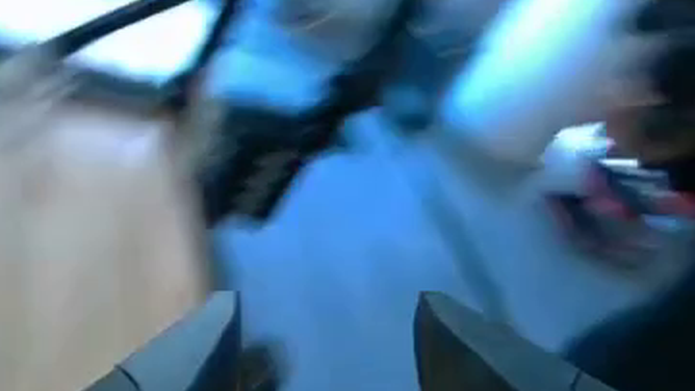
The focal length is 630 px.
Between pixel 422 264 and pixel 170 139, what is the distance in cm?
168.2

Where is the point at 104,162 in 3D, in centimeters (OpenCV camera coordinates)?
(-29.3, -4.0, 72.5)

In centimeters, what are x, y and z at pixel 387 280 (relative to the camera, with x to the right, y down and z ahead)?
(13.4, 29.6, 220.3)

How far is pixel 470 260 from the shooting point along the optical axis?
102.27 inches

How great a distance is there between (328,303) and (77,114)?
4.307ft

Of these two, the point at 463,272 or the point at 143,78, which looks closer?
the point at 143,78

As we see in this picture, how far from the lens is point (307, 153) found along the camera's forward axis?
100.4 cm

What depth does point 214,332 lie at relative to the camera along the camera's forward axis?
8.4 centimetres

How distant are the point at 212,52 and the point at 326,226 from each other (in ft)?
4.771

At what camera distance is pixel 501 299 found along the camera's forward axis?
8.275ft

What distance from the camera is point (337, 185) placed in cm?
245.9

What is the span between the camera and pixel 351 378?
179.0 cm

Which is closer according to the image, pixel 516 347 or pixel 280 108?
pixel 516 347

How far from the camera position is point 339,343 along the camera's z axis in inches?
73.46

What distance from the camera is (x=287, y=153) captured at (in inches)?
38.92

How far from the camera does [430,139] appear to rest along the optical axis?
3199mm

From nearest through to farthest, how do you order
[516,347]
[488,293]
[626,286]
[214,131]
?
1. [516,347]
2. [214,131]
3. [488,293]
4. [626,286]

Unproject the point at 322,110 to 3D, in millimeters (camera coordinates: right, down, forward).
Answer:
(-42, -133, 991)

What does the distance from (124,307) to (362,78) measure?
1.698 ft

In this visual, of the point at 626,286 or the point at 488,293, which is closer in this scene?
the point at 488,293

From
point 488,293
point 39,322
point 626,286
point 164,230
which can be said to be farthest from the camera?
point 626,286

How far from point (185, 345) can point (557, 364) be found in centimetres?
4.7

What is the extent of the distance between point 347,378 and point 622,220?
207.3cm
